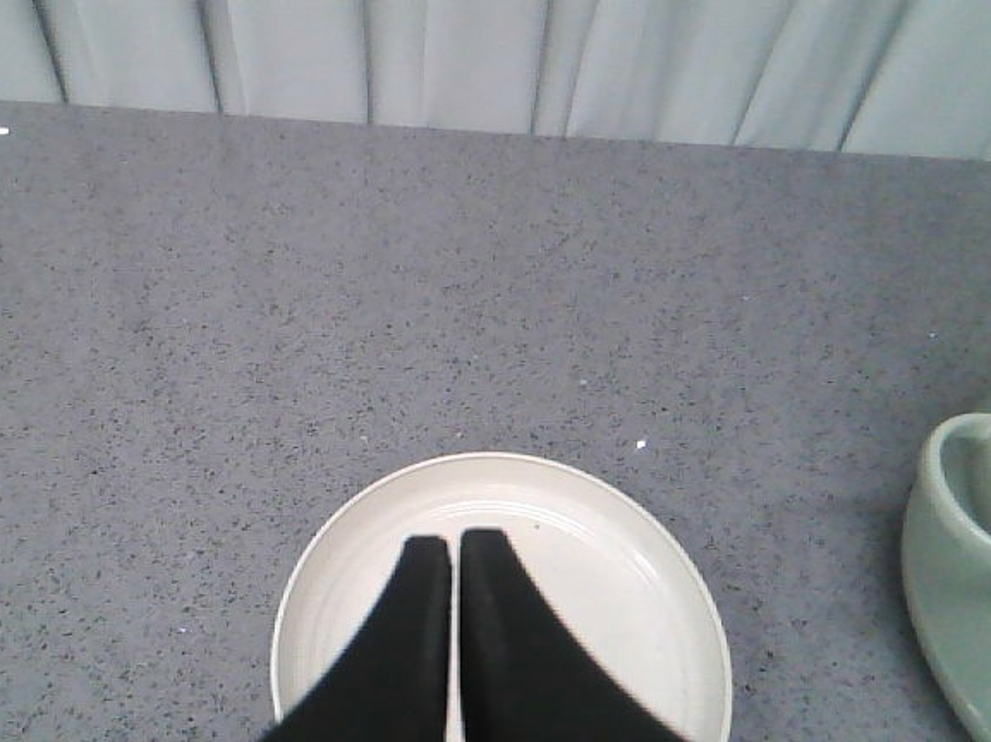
**Question:** Should the end effector go left or right so it's aligned with the white plate?
**Answer:** Pretty sure it's right.

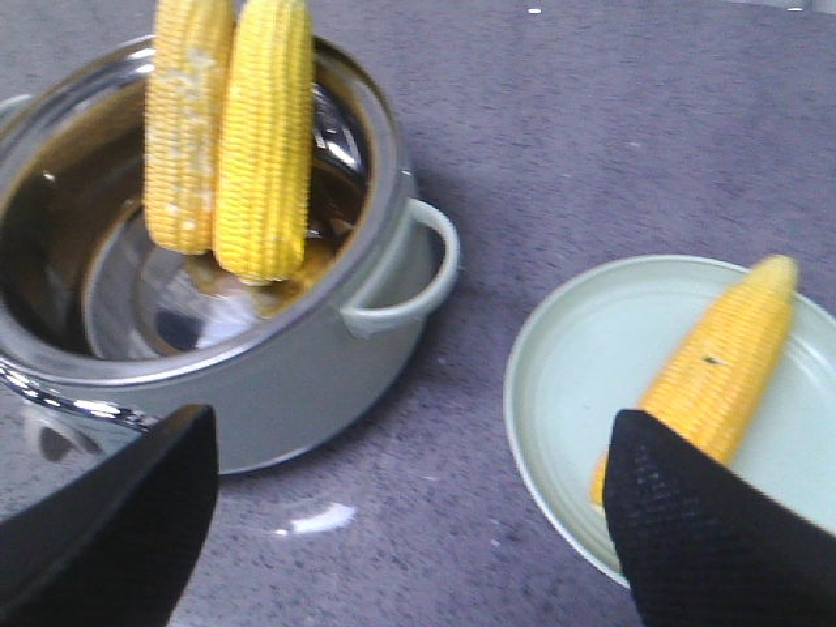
**Question:** Should the end effector go left or right so it's aligned with the brighter cob seen at (707, 392)?
**Answer:** Pretty sure it's right.

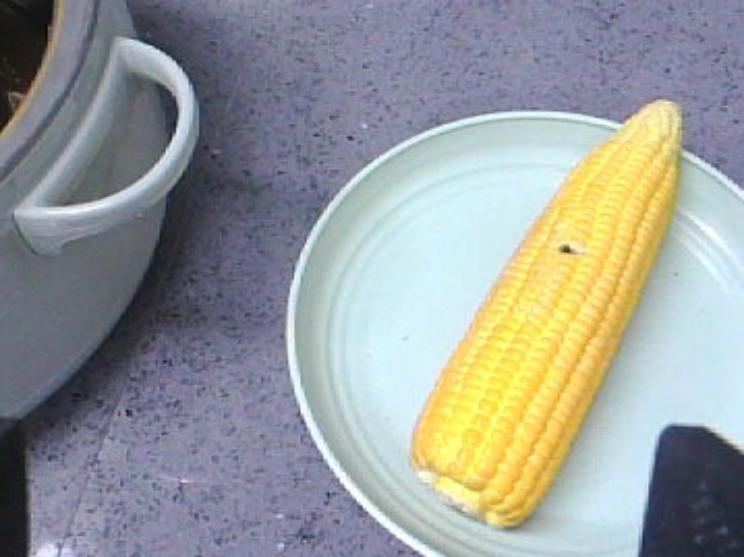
**Question:** Should the end effector go left or right so it's aligned with the white plate?
**Answer:** Pretty sure it's right.

